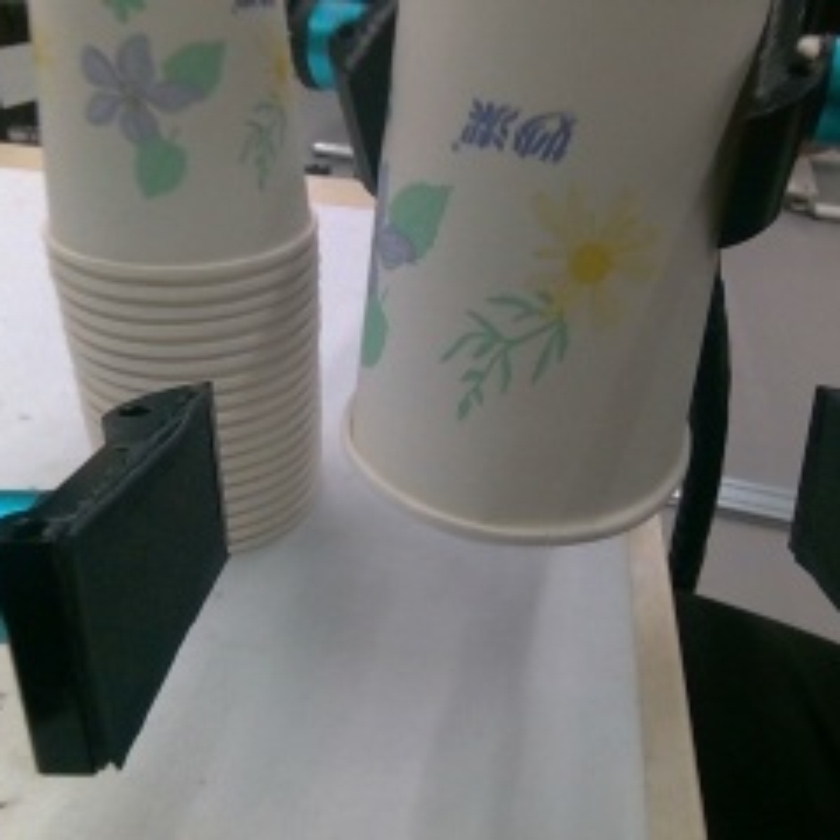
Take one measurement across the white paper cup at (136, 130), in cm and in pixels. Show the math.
Actual span ~ 5.8 cm
Endpoints: (45, 138), (296, 117)
Span in the image = sqrt((296 - 45)**2 + (138 - 117)**2) = 252 px
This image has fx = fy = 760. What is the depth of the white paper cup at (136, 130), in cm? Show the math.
Distance = focal length * actual span / span in the image = 760 * 5.8 / 252 = 17.5 cm
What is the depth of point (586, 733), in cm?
19.3
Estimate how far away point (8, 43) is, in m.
2.106
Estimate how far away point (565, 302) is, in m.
0.107
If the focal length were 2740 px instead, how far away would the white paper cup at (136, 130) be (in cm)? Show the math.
Distance = focal length * actual span / span in the image = 2740 * 5.8 / 252 = 63.1 cm
